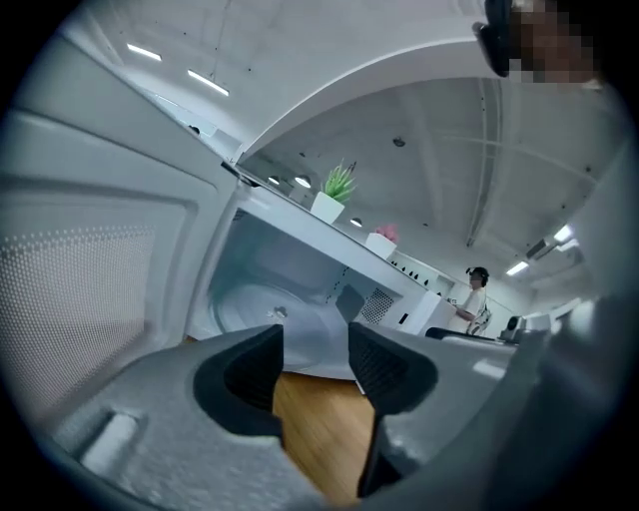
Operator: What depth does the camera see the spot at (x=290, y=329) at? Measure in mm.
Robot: 290 millimetres
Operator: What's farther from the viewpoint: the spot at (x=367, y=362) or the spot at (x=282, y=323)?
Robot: The spot at (x=282, y=323)
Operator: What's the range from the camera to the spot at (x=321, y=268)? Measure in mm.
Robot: 444 millimetres
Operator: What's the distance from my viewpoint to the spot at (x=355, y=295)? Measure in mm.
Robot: 342 millimetres
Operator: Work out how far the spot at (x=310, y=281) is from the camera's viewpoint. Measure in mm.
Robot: 452 millimetres
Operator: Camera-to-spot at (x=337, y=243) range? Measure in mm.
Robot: 175 millimetres
